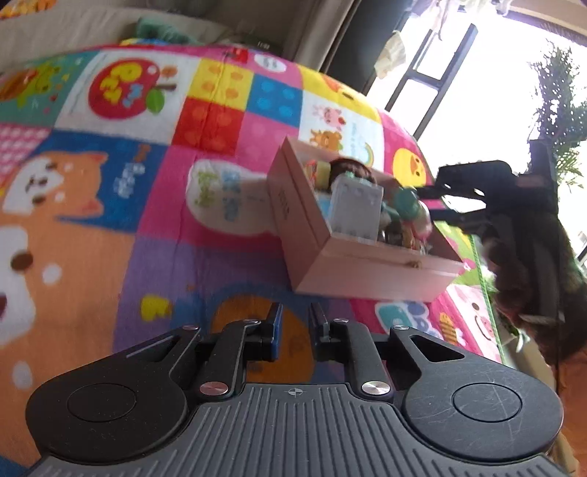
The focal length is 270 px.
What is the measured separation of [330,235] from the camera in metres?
0.204

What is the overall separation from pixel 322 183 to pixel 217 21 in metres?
1.108

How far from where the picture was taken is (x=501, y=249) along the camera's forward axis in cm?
19.6

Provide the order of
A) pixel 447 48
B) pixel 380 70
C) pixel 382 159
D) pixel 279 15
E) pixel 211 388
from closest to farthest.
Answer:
pixel 211 388, pixel 382 159, pixel 279 15, pixel 380 70, pixel 447 48

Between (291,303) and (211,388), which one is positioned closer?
(211,388)

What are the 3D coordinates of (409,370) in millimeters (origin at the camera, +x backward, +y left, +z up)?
(-72, -35, -39)

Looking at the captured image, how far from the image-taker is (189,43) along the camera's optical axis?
68.0 cm

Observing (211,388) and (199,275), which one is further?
(199,275)

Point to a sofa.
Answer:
(91, 26)

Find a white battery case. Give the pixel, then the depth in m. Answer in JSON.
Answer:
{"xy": [356, 205], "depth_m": 0.250}

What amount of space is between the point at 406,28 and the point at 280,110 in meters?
3.646

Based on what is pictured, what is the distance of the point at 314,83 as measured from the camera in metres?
0.499

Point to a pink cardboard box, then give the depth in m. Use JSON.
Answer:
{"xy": [352, 271], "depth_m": 0.236}

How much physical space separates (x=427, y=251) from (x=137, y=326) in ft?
1.070

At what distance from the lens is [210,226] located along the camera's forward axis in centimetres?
25.8

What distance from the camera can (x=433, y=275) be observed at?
27.0cm

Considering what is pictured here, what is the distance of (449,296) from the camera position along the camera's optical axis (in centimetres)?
35.4

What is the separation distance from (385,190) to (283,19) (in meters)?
1.082

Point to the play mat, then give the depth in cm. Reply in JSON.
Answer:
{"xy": [109, 205], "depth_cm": 21.7}

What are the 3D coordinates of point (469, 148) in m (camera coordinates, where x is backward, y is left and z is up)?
(-2.054, -1.622, 0.878)

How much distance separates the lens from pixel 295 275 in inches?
9.45
